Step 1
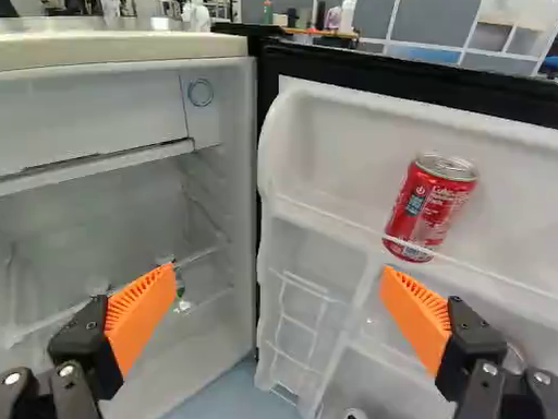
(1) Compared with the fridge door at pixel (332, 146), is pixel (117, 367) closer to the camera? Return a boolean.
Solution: True
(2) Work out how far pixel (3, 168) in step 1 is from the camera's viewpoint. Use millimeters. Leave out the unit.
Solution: 284
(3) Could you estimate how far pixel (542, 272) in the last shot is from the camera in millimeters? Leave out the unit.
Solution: 263
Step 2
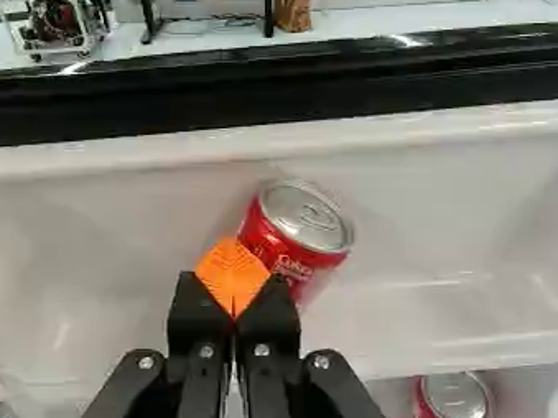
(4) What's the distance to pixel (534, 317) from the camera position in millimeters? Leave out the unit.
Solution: 256
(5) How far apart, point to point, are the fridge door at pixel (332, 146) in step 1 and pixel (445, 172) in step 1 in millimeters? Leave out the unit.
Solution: 131
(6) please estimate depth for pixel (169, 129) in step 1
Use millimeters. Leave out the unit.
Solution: 394
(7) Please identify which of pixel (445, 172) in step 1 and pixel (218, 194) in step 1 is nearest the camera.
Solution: pixel (445, 172) in step 1
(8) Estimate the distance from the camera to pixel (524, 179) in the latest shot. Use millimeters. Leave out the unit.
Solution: 217
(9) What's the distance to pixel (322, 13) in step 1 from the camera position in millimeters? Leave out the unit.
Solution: 2689
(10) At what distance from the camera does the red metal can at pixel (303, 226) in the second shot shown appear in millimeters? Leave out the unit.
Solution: 188
